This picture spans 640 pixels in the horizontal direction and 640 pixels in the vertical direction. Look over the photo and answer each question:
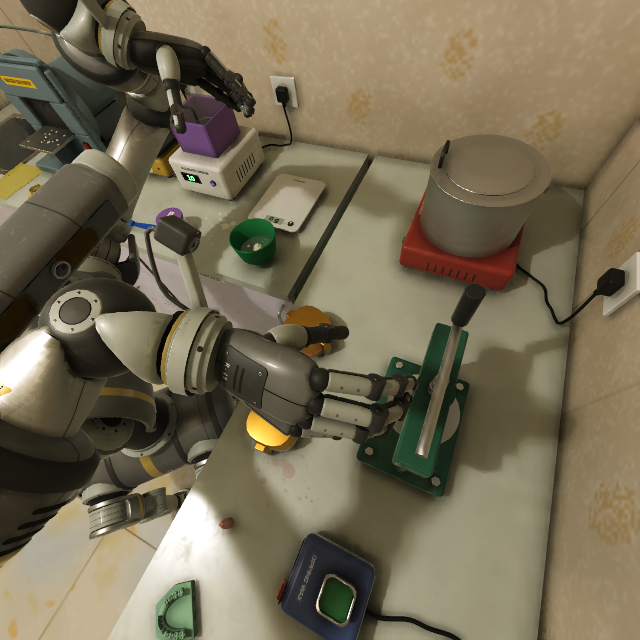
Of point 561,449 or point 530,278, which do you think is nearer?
point 561,449

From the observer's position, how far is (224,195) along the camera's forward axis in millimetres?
990

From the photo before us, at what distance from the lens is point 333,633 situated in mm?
456

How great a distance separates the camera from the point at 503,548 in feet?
1.712

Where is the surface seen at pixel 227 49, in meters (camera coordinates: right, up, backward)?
(-0.281, 0.822, -0.971)

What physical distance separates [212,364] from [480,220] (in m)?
0.602

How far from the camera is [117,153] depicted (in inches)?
24.80

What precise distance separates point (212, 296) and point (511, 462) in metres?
0.961

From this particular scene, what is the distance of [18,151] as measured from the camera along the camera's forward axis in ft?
4.990

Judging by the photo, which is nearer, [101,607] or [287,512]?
[287,512]

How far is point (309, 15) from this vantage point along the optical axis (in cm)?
81.2

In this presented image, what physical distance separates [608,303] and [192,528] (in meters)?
0.851

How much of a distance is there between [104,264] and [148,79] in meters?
0.328

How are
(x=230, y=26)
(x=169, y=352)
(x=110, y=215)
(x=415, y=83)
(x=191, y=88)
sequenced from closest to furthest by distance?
(x=169, y=352)
(x=110, y=215)
(x=415, y=83)
(x=230, y=26)
(x=191, y=88)

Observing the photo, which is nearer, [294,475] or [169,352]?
[169,352]

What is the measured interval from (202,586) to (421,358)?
57.8 cm

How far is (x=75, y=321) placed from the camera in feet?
0.660

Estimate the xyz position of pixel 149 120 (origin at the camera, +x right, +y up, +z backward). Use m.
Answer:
(-0.342, 0.401, -0.641)

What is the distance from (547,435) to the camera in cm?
59.6

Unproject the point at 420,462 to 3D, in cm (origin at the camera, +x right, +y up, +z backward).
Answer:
(12.8, -18.2, -40.8)

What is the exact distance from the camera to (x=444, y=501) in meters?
0.562

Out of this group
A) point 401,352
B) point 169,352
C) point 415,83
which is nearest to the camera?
point 169,352

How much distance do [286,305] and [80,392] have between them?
708 mm
